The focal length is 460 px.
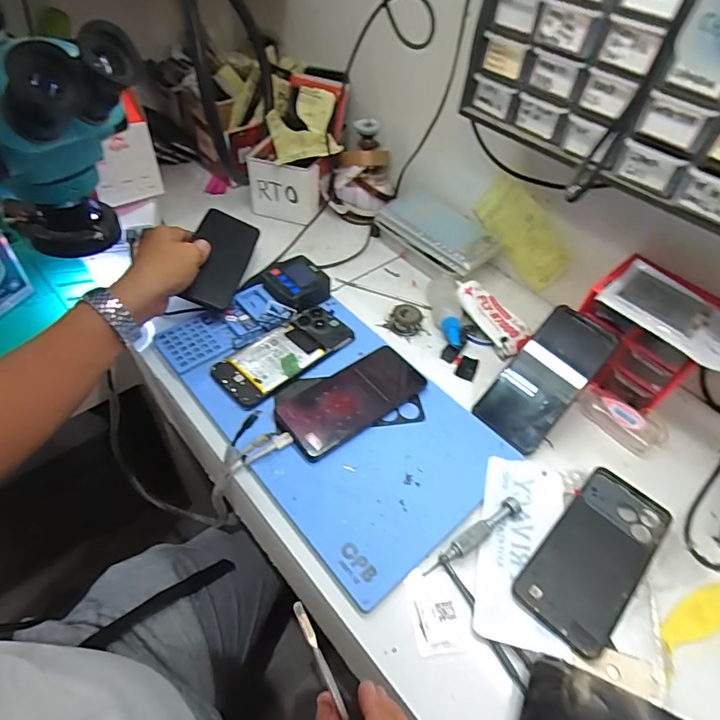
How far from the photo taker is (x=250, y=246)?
25.09 inches

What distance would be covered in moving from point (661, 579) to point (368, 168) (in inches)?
24.89

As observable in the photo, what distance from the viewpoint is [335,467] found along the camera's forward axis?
0.456m

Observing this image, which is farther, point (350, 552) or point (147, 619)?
point (147, 619)

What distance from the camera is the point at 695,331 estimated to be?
0.457m

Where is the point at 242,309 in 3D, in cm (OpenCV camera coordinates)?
(-14.9, -6.4, 58.8)

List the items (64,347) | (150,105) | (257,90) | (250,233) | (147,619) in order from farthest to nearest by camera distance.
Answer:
(150,105) > (257,90) > (250,233) > (147,619) > (64,347)

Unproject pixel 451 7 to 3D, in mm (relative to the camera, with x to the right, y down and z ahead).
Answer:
(90, -348, 457)

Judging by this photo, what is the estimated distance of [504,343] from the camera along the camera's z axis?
22.77 inches

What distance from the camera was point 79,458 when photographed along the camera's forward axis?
4.414 feet

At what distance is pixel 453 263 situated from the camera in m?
0.629

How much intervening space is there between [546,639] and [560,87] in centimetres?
46.8

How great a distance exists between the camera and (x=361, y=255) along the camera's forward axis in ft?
2.266

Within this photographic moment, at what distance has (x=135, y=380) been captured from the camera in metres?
0.653

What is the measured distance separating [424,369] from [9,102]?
459 mm

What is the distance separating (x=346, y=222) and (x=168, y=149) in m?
0.374

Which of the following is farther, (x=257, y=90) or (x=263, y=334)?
(x=257, y=90)

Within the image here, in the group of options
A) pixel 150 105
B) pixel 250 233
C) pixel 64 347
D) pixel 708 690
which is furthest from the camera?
pixel 150 105

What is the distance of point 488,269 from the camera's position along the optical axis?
2.276ft

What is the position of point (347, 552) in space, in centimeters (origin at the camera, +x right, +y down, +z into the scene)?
(-1.1, 16.7, 40.3)

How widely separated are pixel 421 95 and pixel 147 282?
48.4 centimetres

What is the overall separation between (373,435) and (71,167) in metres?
0.415

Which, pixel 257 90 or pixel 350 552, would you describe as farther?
pixel 257 90
